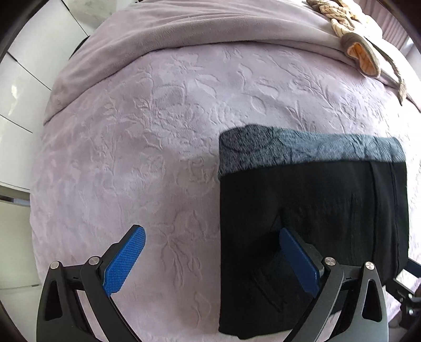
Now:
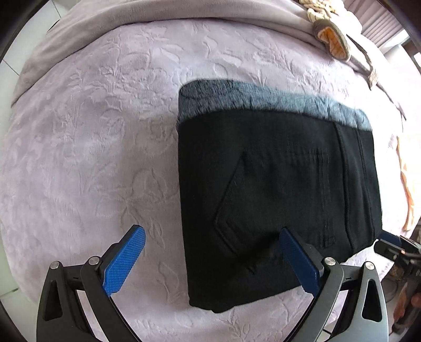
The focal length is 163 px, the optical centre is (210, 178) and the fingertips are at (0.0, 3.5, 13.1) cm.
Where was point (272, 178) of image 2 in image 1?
[308, 228]
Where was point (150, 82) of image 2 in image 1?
[188, 120]
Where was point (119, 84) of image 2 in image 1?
[156, 120]
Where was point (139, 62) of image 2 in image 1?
[175, 96]
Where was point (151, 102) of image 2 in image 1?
[191, 142]
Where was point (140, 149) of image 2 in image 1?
[181, 189]
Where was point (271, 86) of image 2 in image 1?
[309, 120]
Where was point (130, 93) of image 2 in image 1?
[168, 131]
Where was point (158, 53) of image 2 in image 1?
[193, 86]
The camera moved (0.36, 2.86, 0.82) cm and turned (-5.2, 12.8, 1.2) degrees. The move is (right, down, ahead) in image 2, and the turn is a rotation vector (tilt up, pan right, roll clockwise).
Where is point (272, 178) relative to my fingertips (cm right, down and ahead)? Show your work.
In image 1: (308, 228)
Lens distortion: too large to triangulate
Depth by eye ≈ 12.6 cm
Right of the camera ≈ 5.1 cm
Down from the camera ≈ 0.0 cm
From the fingertips = (right, down, depth) − fingertips = (5.1, 0.0, 12.6) − (0.0, 3.5, 13.1) = (5.1, -3.5, -0.5) cm
Would the fingertips close on that exact spot? no
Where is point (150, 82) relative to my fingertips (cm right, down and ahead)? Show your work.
In image 1: (188, 120)
Lens distortion: too large to triangulate
Depth by eye ≈ 16.1 cm
Right of the camera ≈ -7.2 cm
Down from the camera ≈ -11.5 cm
From the fingertips = (right, down, depth) − fingertips = (-7.2, -11.5, 16.1) − (0.0, 3.5, 13.1) = (-7.2, -15.0, 3.0) cm
Would the fingertips close on that exact spot? no
